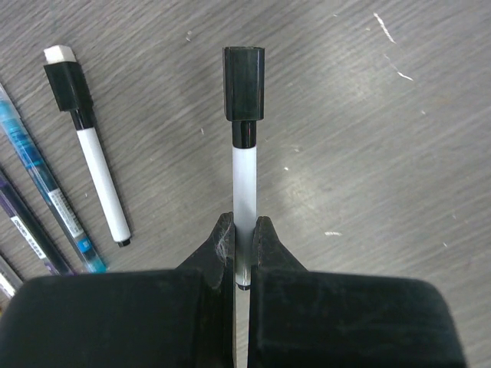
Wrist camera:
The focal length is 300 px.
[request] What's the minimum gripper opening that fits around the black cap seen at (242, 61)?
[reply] About 0.5 inches.
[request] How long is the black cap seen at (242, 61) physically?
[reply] About 0.9 inches.
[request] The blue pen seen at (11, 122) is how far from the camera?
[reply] About 6.1 inches.
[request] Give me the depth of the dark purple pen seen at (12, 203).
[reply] About 6.7 inches.
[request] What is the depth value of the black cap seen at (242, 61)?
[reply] About 3.7 inches.
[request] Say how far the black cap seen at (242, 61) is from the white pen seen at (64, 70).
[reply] About 4.0 inches.
